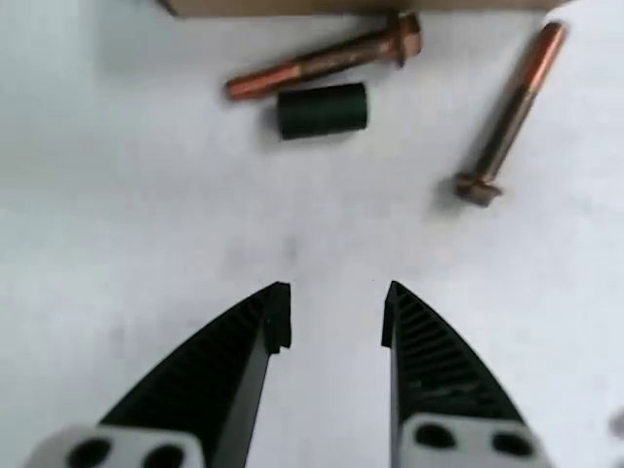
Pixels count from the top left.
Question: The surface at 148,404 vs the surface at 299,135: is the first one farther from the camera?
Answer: No

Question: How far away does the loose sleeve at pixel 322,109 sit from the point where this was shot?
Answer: 6.8 inches

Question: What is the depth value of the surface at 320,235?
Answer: 7.7 inches

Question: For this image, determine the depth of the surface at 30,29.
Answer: 7.0 inches

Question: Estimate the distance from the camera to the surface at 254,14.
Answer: 7.1 inches

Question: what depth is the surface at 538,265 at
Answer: 8.0 inches

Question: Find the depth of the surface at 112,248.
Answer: 7.5 inches

